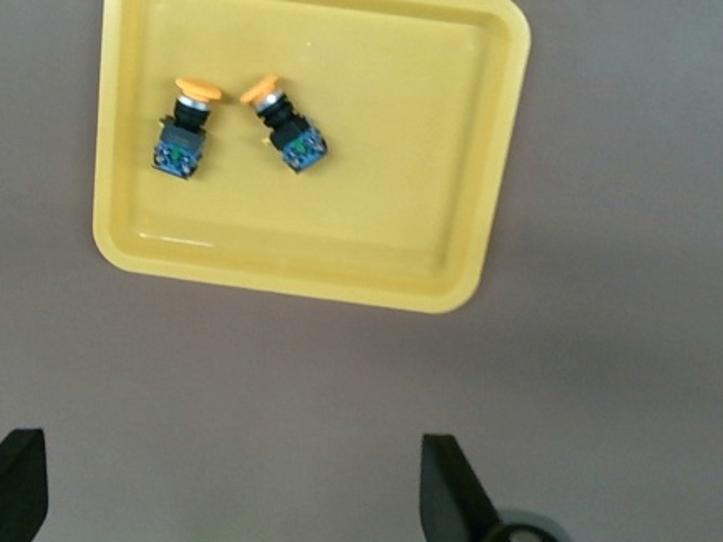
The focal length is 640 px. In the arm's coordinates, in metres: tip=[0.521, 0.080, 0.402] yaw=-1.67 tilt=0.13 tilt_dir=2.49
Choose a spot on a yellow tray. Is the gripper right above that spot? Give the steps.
Yellow tray: pixel (405, 72)
Spot straight below the gripper: (298, 178)
Offset right in the image ≈ 0.089 m
Offset up in the image ≈ 0.089 m
Image right, in the arm's axes = (cos(yaw), sin(yaw)) = (cos(-1.67), sin(-1.67)) = (-0.099, -0.995)
Image up, in the arm's axes = (-sin(yaw), cos(yaw)) = (0.995, -0.099)
Move = offset right × image right + offset up × image up = 0.089 × (-0.099, -0.995) + 0.089 × (0.995, -0.099) = (0.080, -0.097) m
Goal = tip + move = (0.521, 0.080) + (0.080, -0.097) = (0.601, -0.017) m
Distance to move = √(0.080² + (-0.097)²) = 0.126 m
Lined up (within 0.02 m)? 0.126 ≥ 0.02, so no
